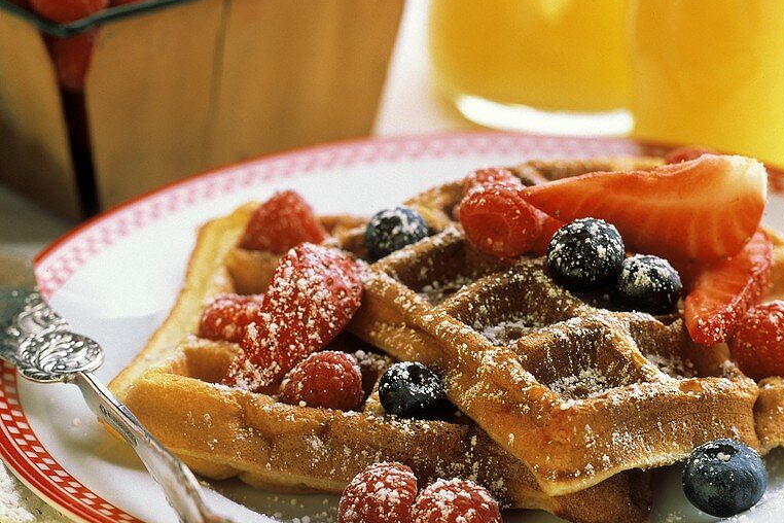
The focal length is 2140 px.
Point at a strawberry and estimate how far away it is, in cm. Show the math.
Position in the image: (668, 204)
Edges: (523, 193), (763, 207)
Apparent size = sqrt((763 - 523)^2 + (207 - 193)^2) = 240 px
Real size: about 5.0 cm
Distance = focal length * real size / apparent size = 2140 * 5.0 / 240 = 44.6 cm
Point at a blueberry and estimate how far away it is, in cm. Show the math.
Position in the image: (723, 478)
Edges: (681, 476), (768, 480)
Apparent size = sqrt((768 - 681)^2 + (480 - 476)^2) = 87 px
Real size: about 1.6 cm
Distance = focal length * real size / apparent size = 2140 * 1.6 / 87 = 39.4 cm
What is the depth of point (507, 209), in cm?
44.4
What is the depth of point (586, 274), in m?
0.428
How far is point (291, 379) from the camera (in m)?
0.428
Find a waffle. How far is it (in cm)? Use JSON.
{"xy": [312, 430], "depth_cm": 41.5}
